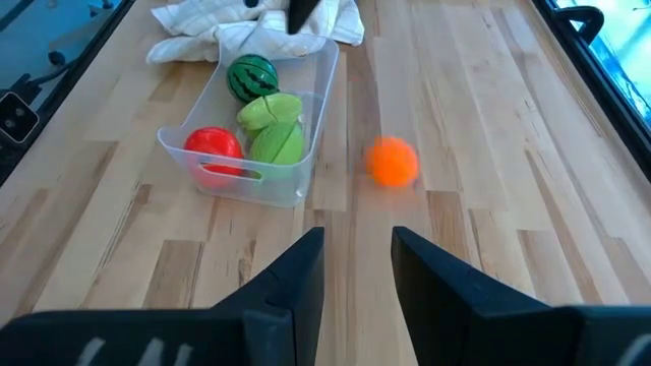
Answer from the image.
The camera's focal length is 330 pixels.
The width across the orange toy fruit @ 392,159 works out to 5.3 centimetres.
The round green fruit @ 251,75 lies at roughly 37.9 centimetres from the camera.
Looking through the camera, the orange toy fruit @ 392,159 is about 34.3 centimetres away.
